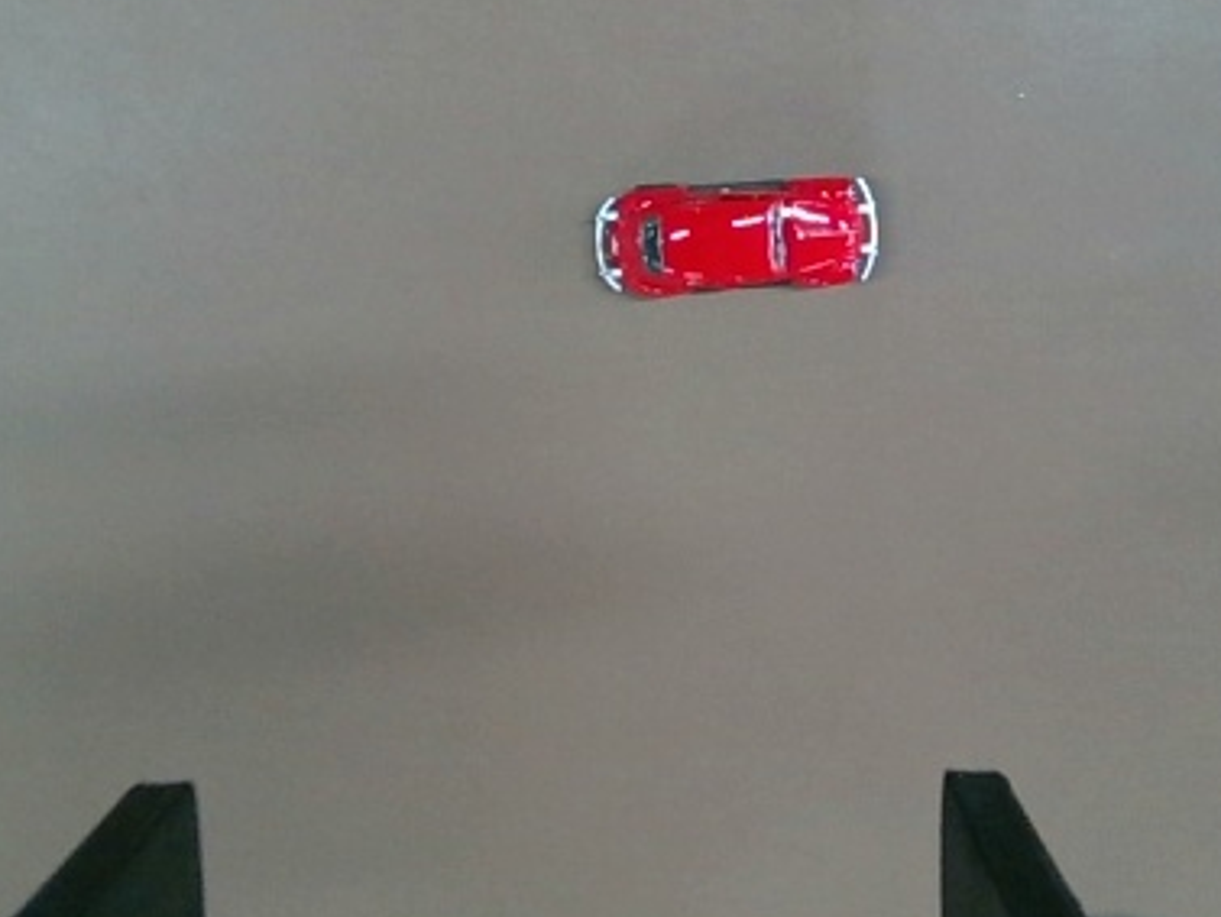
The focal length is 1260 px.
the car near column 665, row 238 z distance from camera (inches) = 20.2
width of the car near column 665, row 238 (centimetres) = 4.4
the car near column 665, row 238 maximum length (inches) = 4.6
